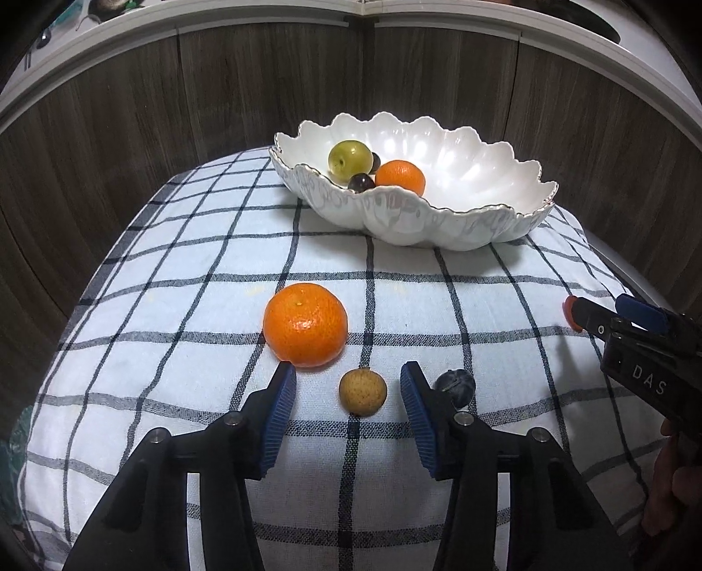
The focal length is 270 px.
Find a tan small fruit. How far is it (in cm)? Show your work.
Position in the image: (362, 387)
Opposite edges: (339, 392), (386, 392)
Apparent span = 386 - 339 = 47 px
Real span ~ 2.2 cm
Depth = focal length * real span / apparent span = 270 * 2.2 / 47 = 12.6 cm
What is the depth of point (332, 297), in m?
0.139
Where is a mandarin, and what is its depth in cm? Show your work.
Position in the image: (306, 322)
Opposite edges: (263, 325), (347, 325)
Apparent span = 347 - 263 = 84 px
Real span ~ 4.3 cm
Depth = focal length * real span / apparent span = 270 * 4.3 / 84 = 13.8 cm
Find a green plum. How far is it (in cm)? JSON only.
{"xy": [349, 157], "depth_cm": 25.3}
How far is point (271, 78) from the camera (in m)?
0.394
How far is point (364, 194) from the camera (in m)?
0.148
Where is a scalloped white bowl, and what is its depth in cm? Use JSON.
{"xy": [481, 197], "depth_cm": 27.1}
